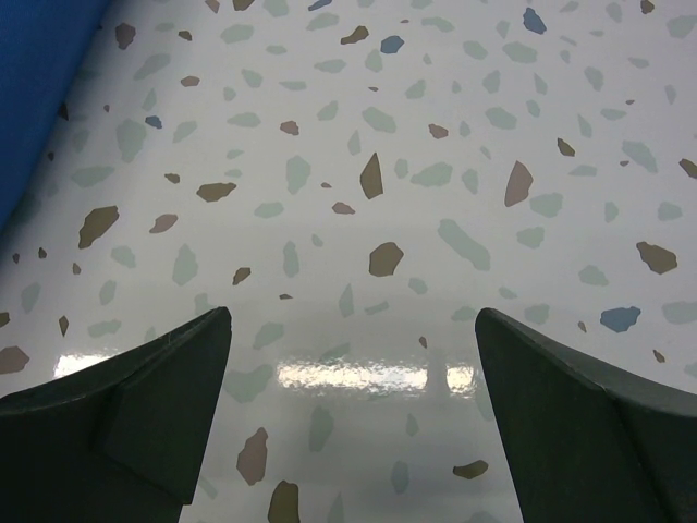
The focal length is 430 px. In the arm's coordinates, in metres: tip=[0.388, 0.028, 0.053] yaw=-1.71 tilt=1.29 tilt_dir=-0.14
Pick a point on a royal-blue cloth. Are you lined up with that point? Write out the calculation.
Royal-blue cloth: at (45, 33)
Where the gripper would land if lowered straight down: (354, 347)
Offset right in the image ≈ -0.139 m
Offset up in the image ≈ 0.131 m
Image right, in the arm's axes = (cos(yaw), sin(yaw)) = (cos(-1.71), sin(-1.71)) = (-0.139, -0.990)
Image up, in the arm's axes = (-sin(yaw), cos(yaw)) = (0.990, -0.139)
Move = offset right × image right + offset up × image up = -0.139 × (-0.139, -0.990) + 0.131 × (0.990, -0.139) = (0.149, 0.119) m
Target = tip + move = (0.388, 0.028) + (0.149, 0.119) = (0.537, 0.147) m
Length of the move = √(0.149² + 0.119²) = 0.191 m
Lined up (within 0.02 m)? 0.191 ≥ 0.02, so no
